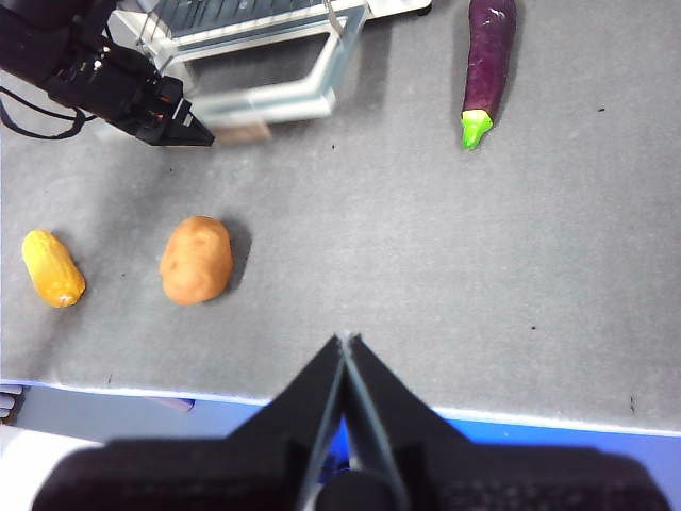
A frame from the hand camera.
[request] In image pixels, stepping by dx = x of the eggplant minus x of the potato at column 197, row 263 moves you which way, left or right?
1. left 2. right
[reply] 2
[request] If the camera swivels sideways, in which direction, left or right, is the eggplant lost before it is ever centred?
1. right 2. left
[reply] 2
